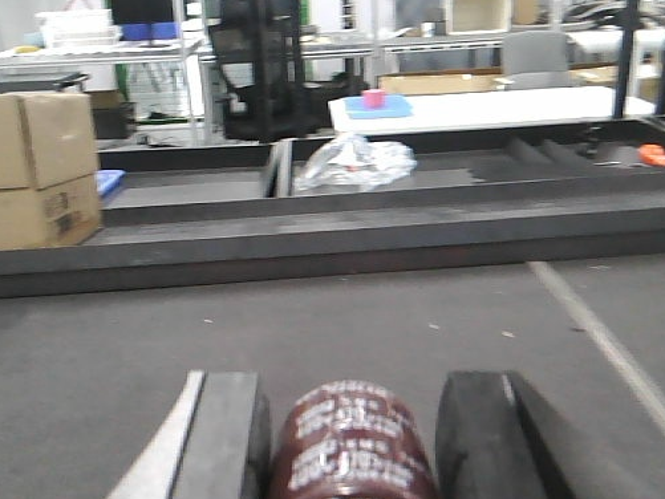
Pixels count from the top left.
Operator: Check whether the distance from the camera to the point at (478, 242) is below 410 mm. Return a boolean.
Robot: false
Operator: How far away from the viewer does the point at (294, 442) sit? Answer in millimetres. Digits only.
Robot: 113
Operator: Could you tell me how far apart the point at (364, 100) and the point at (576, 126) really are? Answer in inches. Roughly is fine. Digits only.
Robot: 30
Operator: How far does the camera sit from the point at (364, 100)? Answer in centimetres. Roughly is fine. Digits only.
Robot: 233
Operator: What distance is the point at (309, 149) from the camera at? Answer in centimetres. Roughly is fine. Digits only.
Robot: 188
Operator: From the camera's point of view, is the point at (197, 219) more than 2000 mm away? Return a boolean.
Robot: false
